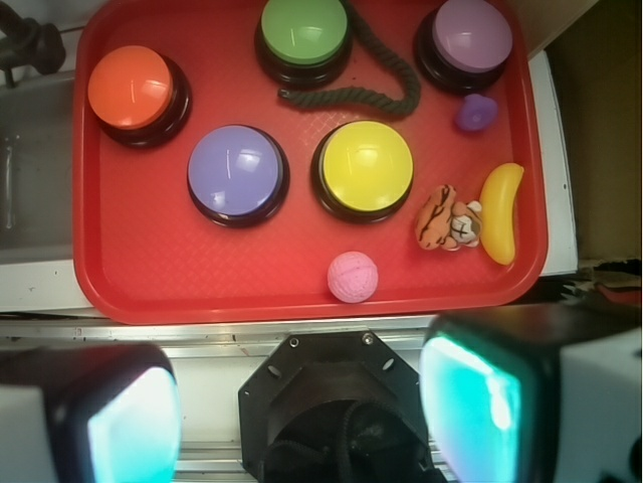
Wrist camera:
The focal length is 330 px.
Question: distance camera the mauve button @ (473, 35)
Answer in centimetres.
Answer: 26.4 cm

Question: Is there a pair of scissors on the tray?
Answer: No, there isn't

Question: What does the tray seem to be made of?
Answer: Red plastic

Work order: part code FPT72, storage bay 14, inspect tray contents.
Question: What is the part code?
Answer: FPT72

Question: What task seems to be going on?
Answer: A robot gripper seems to be getting ready to press buttons or handle small toys on a tray.

